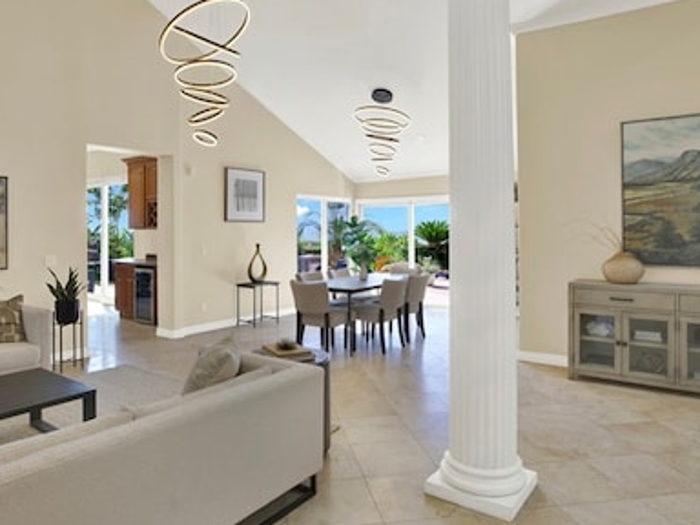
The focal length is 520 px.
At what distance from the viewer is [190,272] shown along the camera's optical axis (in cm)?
702

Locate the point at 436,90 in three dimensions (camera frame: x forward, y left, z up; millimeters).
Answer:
(6809, -1123, 2266)

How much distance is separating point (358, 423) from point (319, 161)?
6.22 metres

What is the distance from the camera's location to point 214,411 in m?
2.18

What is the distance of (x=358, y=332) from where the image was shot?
7181mm

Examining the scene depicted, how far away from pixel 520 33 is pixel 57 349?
5917 millimetres

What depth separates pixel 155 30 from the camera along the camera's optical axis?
6.32 meters

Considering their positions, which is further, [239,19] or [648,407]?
[239,19]

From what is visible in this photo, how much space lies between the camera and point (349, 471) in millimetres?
3152

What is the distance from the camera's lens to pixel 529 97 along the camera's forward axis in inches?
212

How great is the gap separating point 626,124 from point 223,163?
5.01 metres

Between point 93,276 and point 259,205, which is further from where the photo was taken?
point 93,276

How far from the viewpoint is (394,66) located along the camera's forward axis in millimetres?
6420

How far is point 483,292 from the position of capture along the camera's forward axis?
8.99 feet

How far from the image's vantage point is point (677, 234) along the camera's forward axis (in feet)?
15.5

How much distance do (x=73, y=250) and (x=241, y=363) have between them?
3716 millimetres

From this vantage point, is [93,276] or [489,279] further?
[93,276]

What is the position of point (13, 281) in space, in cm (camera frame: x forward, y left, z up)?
(516, 339, -19)

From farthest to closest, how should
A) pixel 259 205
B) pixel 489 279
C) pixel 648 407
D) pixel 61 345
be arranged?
pixel 259 205, pixel 61 345, pixel 648 407, pixel 489 279

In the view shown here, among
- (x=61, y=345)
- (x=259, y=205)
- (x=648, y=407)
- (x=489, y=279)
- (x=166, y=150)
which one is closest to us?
(x=489, y=279)

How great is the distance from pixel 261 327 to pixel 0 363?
383 cm

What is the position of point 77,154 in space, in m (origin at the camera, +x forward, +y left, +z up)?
(5.58, 2.99, 1.19)

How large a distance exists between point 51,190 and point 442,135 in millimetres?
5387
